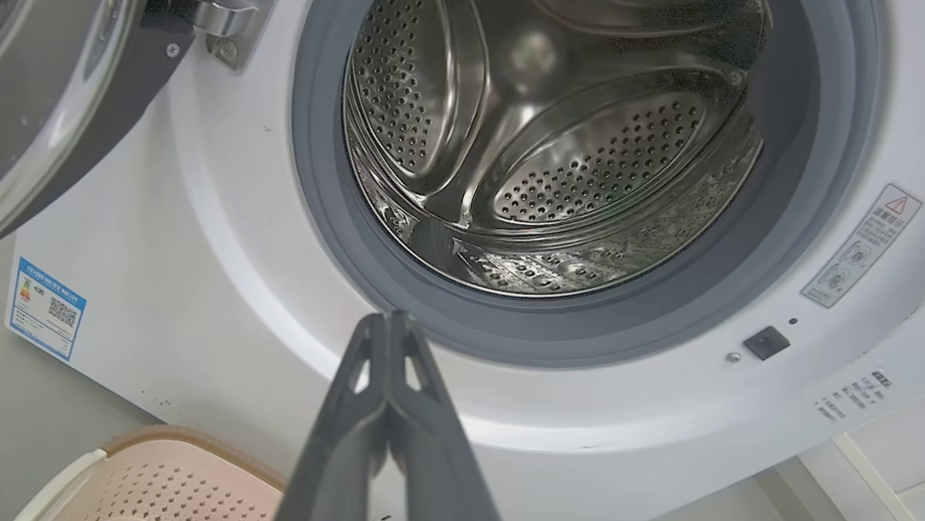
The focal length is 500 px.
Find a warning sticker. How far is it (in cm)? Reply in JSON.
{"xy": [895, 207], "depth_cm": 28.2}
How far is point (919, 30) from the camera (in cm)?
23.3
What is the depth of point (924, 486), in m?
1.402
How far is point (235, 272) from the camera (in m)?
0.398
